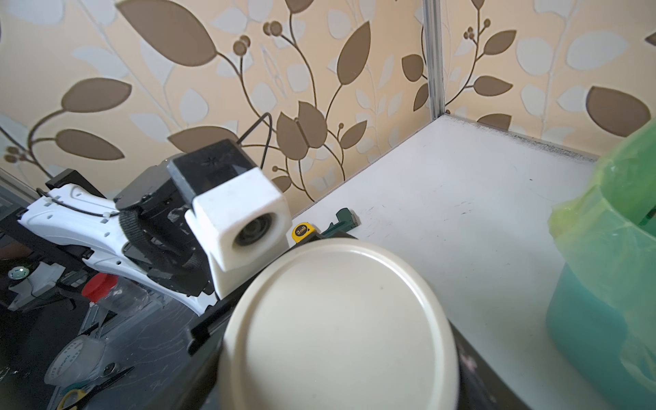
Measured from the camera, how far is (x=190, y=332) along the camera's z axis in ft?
0.42

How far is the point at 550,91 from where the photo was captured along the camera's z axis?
51.6 centimetres

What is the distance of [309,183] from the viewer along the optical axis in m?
0.74

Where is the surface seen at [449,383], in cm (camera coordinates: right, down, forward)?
(3.4, 4.9, 6.6)

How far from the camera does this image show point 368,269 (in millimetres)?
96

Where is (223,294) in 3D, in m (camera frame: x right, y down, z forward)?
(-0.066, 0.052, 0.137)

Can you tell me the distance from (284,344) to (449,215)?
1.669 feet

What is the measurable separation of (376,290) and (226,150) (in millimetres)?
90

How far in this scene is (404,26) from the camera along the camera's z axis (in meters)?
0.64

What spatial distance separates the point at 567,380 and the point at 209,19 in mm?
804

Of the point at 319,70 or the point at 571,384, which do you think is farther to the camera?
the point at 319,70

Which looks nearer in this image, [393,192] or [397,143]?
[393,192]

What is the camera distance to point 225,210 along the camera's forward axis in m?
0.09

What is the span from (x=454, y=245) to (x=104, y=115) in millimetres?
747

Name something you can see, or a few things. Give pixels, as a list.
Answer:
- red-capped clear jar [107, 292]

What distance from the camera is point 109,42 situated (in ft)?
1.39

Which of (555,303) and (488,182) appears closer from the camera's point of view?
(555,303)

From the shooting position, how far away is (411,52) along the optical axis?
686 mm
